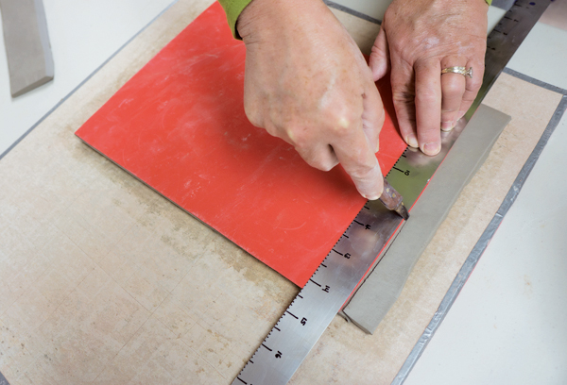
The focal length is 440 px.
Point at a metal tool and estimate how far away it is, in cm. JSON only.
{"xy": [393, 200], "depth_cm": 29.7}
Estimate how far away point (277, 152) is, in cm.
33.3
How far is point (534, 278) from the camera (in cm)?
31.2
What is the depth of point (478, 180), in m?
0.33
